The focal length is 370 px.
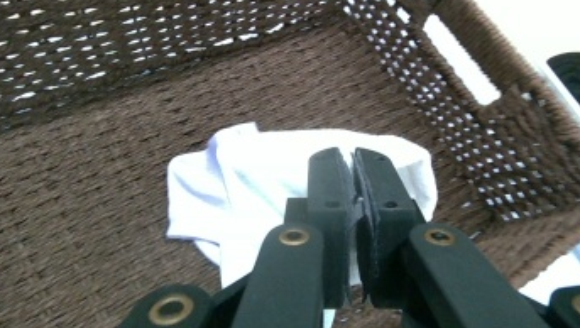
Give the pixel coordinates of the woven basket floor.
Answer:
[80, 207]

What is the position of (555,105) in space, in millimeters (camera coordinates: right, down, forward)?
(162, -36, 213)

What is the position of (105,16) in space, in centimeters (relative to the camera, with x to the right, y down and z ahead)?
(-11.9, -9.6, 24.2)

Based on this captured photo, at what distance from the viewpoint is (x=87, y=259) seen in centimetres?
25.2

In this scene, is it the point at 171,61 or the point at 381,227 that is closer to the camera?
the point at 381,227

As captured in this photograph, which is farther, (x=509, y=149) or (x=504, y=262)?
(x=509, y=149)

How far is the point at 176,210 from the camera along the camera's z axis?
0.26 meters

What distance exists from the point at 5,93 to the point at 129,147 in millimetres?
87

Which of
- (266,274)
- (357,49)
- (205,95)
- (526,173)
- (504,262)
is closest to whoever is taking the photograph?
(266,274)

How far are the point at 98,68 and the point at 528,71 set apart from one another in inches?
11.85

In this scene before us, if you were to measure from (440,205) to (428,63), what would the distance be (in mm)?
118

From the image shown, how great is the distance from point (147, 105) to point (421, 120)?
235mm

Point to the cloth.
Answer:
(240, 181)

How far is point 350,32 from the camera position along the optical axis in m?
0.35

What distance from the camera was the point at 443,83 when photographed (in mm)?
286

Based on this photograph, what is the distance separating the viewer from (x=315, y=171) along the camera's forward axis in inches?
3.90

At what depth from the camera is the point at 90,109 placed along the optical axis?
0.29 m

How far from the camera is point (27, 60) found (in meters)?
0.25

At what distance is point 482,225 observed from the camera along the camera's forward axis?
0.30 m
